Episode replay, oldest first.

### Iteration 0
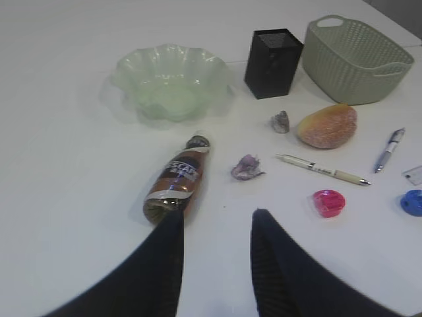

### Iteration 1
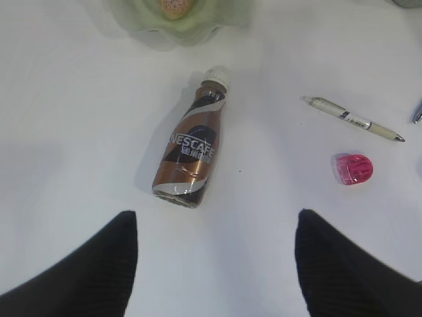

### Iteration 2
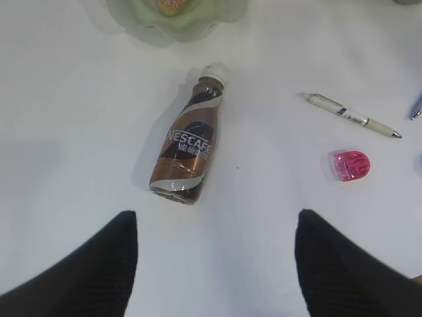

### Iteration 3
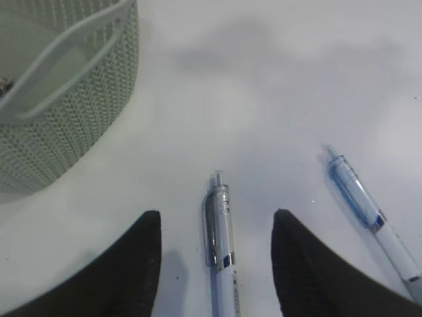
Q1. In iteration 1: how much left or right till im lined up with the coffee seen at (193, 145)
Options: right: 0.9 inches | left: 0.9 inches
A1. left: 0.9 inches

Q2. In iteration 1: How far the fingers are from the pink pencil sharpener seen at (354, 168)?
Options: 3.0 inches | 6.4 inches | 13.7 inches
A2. 13.7 inches

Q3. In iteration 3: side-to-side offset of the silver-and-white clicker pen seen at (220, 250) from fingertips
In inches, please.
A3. Right: 0.1 inches.

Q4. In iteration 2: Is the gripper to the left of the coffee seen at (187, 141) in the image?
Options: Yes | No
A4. No

